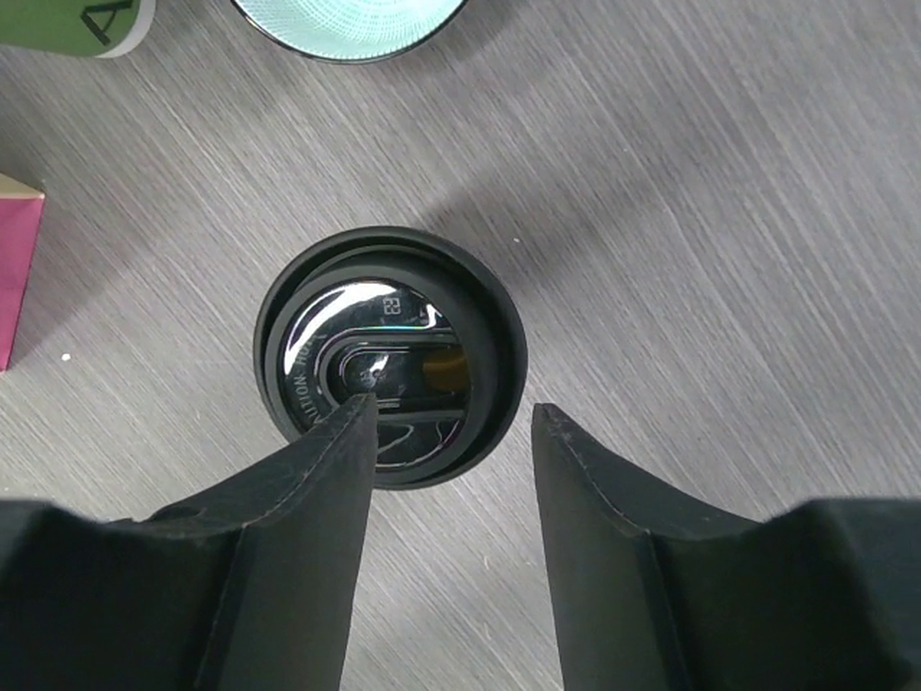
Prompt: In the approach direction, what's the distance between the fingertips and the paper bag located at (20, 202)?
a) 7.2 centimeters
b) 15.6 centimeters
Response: b) 15.6 centimeters

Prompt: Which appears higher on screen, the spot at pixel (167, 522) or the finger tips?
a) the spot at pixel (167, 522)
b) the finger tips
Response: b) the finger tips

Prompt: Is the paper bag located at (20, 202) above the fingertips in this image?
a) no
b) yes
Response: b) yes

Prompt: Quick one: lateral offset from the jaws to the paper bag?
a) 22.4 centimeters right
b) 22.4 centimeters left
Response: b) 22.4 centimeters left

